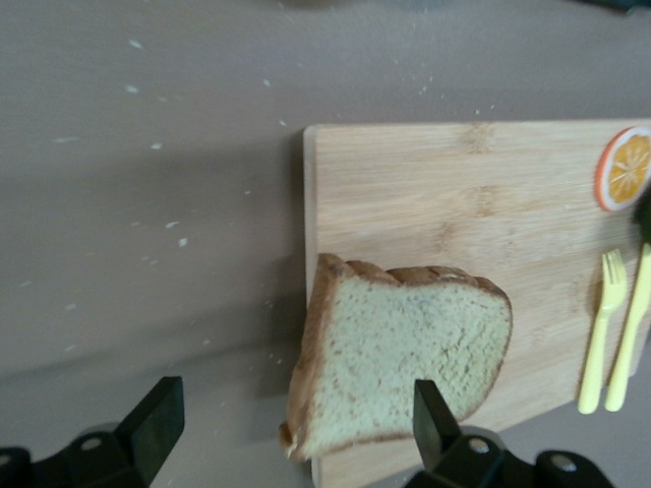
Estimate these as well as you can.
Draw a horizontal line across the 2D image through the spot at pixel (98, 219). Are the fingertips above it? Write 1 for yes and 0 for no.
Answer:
0
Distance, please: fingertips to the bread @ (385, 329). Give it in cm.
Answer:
6.5 centimeters
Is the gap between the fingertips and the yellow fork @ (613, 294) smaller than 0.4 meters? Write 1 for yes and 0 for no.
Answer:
1
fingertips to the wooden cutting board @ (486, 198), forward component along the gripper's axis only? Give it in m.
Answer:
0.080 meters
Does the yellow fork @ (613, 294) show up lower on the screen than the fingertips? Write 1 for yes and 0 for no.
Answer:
0
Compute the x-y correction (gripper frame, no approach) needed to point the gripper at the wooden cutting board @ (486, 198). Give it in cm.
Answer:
10.6 centimeters to the right, then 7.9 centimeters up
